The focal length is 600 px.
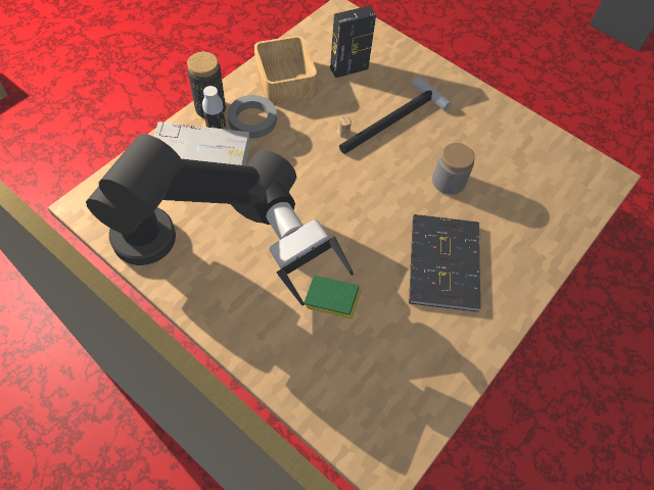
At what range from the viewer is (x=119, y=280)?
2076 millimetres

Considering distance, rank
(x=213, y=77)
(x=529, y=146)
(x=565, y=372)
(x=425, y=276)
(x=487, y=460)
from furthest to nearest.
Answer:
(x=565, y=372) → (x=487, y=460) → (x=529, y=146) → (x=213, y=77) → (x=425, y=276)

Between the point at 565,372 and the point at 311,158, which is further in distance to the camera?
the point at 565,372

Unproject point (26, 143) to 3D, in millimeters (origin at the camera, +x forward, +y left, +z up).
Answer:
(2351, 1179, 398)

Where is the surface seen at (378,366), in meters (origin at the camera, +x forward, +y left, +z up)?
(1.154, -0.099, -0.235)

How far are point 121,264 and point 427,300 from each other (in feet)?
2.073

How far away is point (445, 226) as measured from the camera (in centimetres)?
130.6

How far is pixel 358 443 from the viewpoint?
3.544 ft

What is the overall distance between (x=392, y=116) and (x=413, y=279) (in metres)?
0.433

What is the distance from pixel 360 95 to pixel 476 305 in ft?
2.034

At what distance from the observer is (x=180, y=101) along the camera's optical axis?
2500mm

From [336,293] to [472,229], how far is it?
16.33 inches

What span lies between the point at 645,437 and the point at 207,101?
1.670m

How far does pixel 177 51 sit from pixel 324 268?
1783mm

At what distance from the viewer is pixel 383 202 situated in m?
1.348

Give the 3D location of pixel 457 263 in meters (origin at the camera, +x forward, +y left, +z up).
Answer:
(1.260, -0.273, -0.040)

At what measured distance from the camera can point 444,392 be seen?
3.726 feet

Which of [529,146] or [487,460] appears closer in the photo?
[529,146]

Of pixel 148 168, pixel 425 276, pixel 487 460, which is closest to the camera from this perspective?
pixel 148 168

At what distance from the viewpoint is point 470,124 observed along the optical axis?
1479 mm

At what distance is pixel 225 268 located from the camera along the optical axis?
1243 millimetres

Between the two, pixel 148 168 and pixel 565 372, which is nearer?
pixel 148 168

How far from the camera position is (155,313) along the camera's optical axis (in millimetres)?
2020
